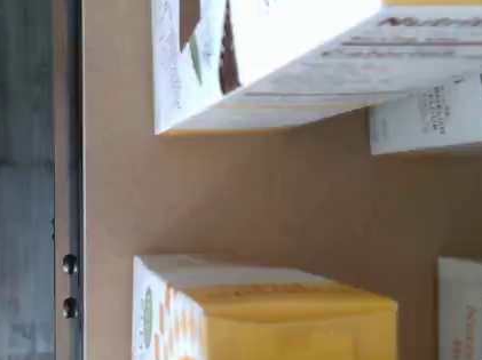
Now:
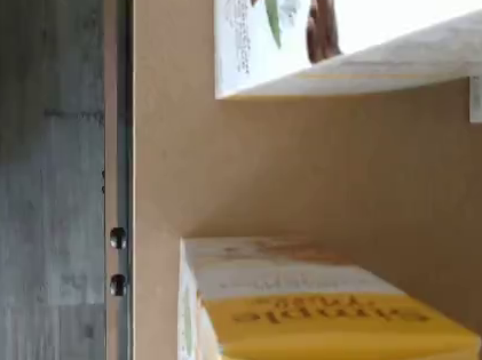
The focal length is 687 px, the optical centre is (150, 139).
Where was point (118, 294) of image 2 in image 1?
[70, 316]
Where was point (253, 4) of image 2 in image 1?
[181, 51]
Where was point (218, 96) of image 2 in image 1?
[157, 132]
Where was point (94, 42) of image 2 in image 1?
[44, 95]
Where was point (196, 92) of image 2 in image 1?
[138, 128]
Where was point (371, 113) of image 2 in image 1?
[287, 146]
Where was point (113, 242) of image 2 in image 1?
[66, 268]
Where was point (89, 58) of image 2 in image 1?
[39, 110]
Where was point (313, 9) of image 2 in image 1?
[222, 53]
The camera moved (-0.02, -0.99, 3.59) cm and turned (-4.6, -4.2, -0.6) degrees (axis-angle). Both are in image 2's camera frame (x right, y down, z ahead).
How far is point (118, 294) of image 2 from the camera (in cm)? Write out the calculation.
In image 1: (70, 316)
Lens distortion: small
Corrected for the turn = (70, 316) rotated by (4.6, 4.2, 0.6) degrees = (120, 257)
Shift in y = 257 - 294 = -37 px
Pixels from centre = 257 - 139 = 118 px
Depth = (focal length * move down - pixels from centre * move ahead) / shift = (687 * (-0.99) - 118 * 3.59) / (-37) = (-680.13 - 423.62) / (-37) = -1103.75 / (-37) = 29.8 cm
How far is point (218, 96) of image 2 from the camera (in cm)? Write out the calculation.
In image 1: (157, 132)
Lens distortion: small
Corrected for the turn = (157, 132) rotated by (4.6, 4.2, 0.6) degrees = (208, 77)
Shift in y = 77 - 96 = -19 px
Pixels from centre = 77 - 139 = -62 px
Depth = (focal length * move down - pixels from centre * move ahead) / shift = (687 * (-0.99) - (-62) * 3.59) / (-19) = (-680.13 - (-222.58)) / (-19) = -457.55 / (-19) = 24.1 cm
